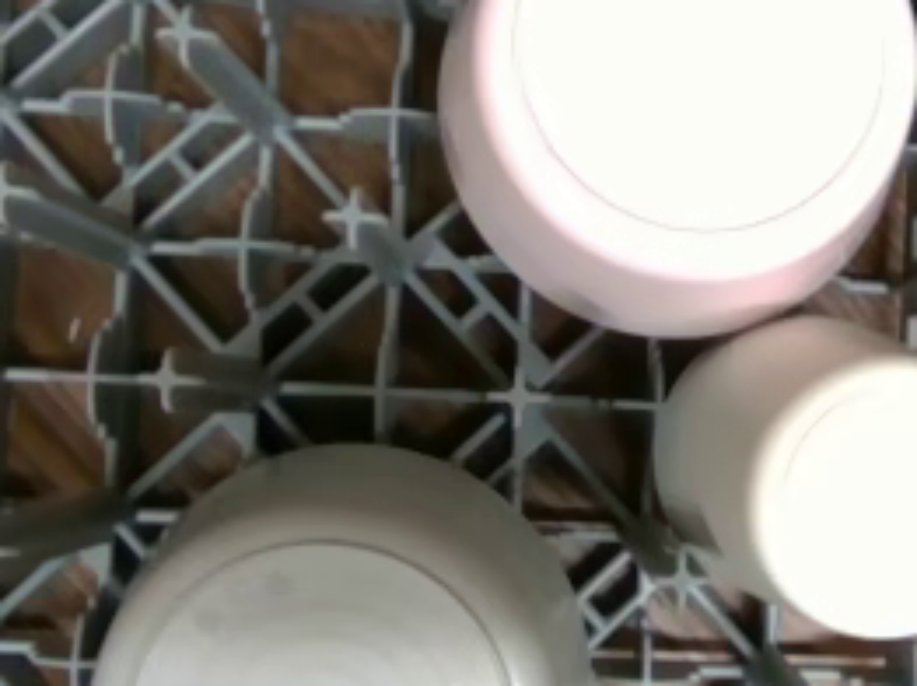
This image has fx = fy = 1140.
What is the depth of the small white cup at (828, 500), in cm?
22.5
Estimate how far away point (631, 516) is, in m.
0.32
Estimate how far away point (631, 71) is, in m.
0.24
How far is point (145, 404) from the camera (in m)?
0.32
